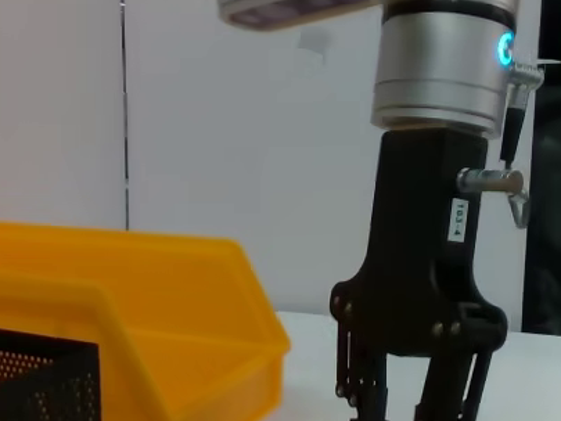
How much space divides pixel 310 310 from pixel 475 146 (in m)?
0.509

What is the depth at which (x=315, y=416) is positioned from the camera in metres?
0.541

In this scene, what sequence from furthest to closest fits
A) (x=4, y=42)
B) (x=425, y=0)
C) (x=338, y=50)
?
(x=338, y=50), (x=4, y=42), (x=425, y=0)

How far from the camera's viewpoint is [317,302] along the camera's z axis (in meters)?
0.824

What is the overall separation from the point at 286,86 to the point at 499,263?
0.854 ft

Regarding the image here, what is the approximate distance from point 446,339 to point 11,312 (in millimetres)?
201

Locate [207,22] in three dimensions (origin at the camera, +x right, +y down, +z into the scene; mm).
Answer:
(-70, -179, 824)

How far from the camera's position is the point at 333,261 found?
0.816 m

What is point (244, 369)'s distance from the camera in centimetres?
44.0

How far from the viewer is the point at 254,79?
2.682ft

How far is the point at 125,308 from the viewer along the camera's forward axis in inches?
20.29

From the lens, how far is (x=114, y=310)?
0.369m

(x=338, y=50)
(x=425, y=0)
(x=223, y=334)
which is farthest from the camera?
(x=338, y=50)

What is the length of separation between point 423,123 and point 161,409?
16.4 cm

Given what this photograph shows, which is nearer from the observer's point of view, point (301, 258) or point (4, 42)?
point (4, 42)

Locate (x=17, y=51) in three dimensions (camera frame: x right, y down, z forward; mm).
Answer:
(-214, -129, 709)

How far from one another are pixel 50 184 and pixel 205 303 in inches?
12.40

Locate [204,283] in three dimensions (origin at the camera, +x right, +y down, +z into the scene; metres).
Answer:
(-0.045, 0.043, 0.494)

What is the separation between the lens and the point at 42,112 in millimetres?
741

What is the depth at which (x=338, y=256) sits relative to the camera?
81.4 cm

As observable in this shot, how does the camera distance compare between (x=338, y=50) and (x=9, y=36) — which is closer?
(x=9, y=36)

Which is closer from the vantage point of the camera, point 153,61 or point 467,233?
point 467,233

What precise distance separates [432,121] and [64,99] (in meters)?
0.510
